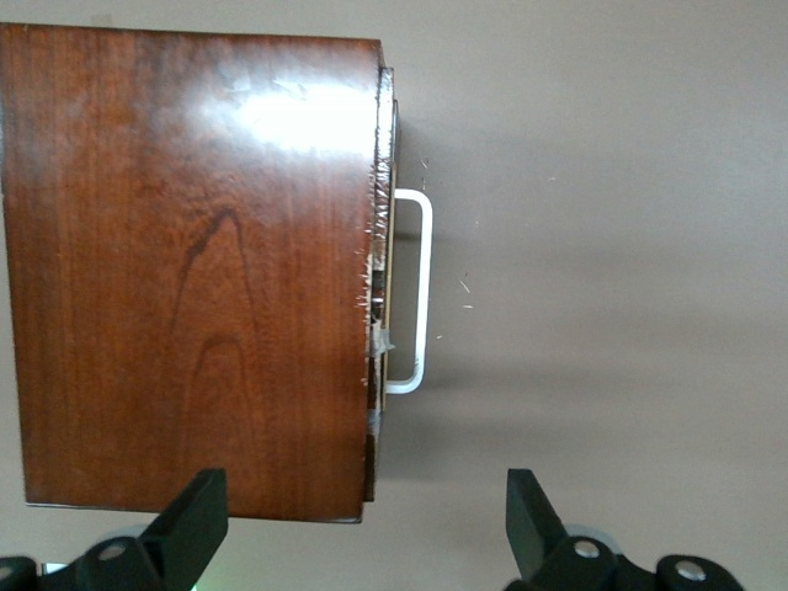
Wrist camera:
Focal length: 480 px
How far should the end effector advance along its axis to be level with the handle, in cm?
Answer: 23.1 centimetres.
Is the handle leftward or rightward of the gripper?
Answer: Right.
